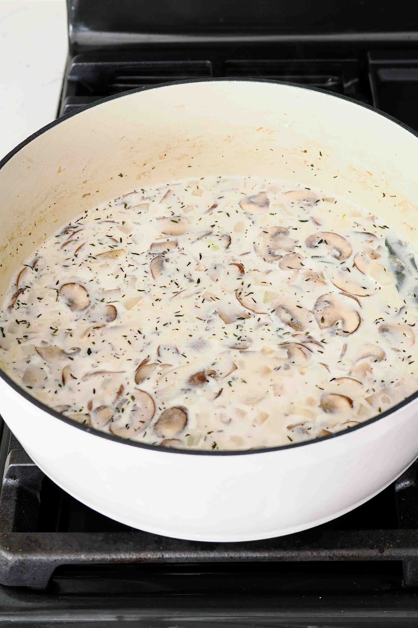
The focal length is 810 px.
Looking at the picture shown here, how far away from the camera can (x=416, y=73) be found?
1007 mm

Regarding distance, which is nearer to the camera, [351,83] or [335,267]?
[335,267]

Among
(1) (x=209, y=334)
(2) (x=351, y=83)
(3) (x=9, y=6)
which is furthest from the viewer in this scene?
(3) (x=9, y=6)

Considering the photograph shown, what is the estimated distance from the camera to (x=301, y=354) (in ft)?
2.34

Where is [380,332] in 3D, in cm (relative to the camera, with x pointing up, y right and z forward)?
(-2, 16, 74)

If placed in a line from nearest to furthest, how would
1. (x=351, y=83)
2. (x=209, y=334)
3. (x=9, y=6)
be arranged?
1. (x=209, y=334)
2. (x=351, y=83)
3. (x=9, y=6)

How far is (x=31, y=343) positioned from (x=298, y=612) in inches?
12.8

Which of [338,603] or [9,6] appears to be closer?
[338,603]

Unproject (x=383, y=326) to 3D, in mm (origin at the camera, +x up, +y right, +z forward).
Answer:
(-12, 161, 747)

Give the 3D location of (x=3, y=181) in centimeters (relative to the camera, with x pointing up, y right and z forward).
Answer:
(12, -18, 71)

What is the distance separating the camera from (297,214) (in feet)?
2.84

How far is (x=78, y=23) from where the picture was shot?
1065 mm

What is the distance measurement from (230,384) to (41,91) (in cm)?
57

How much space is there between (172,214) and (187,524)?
1.31 ft

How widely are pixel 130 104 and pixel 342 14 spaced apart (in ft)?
1.37

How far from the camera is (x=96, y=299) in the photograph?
78 cm

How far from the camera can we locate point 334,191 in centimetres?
89

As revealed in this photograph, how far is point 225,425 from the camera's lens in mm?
656

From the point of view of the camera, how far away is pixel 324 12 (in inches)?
41.6

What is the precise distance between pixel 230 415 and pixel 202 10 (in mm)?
621

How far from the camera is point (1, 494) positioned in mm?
675

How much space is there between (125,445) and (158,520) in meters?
0.10
